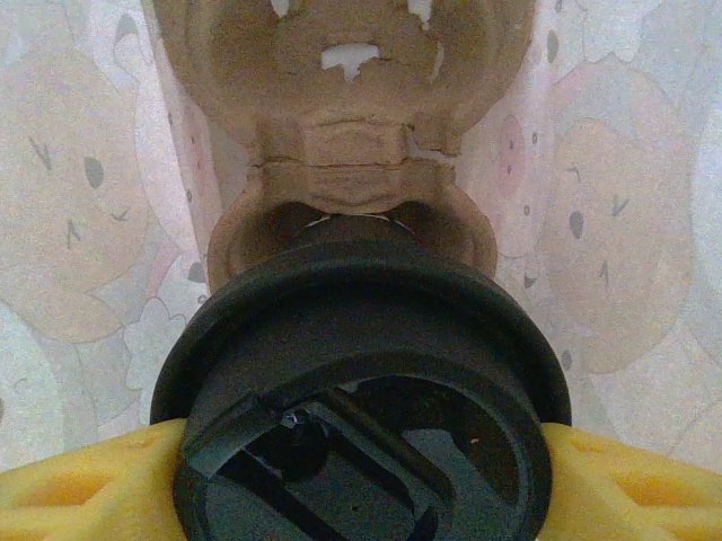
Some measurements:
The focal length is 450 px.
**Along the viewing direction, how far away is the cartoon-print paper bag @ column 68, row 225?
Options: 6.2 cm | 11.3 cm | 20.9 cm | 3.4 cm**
11.3 cm

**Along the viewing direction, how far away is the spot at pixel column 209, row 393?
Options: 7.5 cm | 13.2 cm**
7.5 cm

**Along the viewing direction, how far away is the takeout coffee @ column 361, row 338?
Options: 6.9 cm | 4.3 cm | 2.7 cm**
6.9 cm

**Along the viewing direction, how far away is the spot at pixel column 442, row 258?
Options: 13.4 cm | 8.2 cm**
8.2 cm

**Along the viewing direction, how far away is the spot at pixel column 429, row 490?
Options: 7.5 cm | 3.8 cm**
7.5 cm

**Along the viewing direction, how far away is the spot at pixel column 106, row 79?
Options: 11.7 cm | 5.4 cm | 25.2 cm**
11.7 cm

